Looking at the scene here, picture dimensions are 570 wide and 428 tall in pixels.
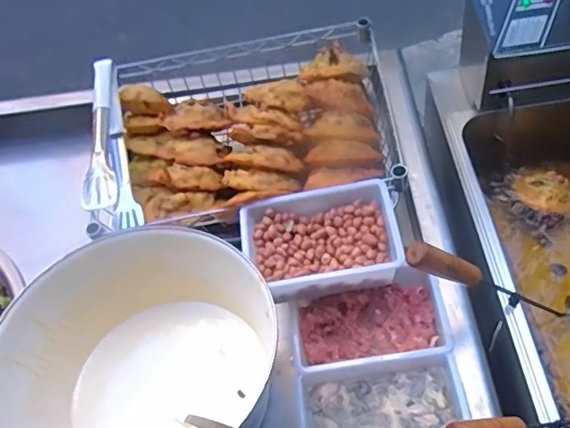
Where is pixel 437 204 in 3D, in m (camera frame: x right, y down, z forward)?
(0.201, -0.010, 0.675)

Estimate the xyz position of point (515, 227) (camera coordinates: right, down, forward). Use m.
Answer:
(0.331, 0.021, 0.723)

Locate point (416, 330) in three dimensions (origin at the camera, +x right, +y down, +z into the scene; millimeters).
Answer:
(155, 136, 587)

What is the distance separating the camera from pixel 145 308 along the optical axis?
63.4cm

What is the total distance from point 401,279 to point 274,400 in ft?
0.674

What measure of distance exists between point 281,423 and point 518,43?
57.7cm

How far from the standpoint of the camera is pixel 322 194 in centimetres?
64.1

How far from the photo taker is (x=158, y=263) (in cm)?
62.6

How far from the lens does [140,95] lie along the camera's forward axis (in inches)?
32.09

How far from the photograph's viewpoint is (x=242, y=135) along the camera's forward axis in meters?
0.727

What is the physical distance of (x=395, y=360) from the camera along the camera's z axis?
1.790 ft

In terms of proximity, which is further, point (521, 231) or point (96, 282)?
point (521, 231)

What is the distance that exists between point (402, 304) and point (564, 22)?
44.8 centimetres

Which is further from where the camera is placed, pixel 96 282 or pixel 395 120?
pixel 395 120

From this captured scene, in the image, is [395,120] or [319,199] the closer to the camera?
[319,199]

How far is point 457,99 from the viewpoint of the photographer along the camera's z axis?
79.4 centimetres

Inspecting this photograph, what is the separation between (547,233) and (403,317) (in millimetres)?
266

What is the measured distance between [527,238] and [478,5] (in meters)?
0.324

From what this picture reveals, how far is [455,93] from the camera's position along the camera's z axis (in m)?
0.801

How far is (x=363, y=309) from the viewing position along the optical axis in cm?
62.1

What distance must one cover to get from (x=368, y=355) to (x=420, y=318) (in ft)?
0.258
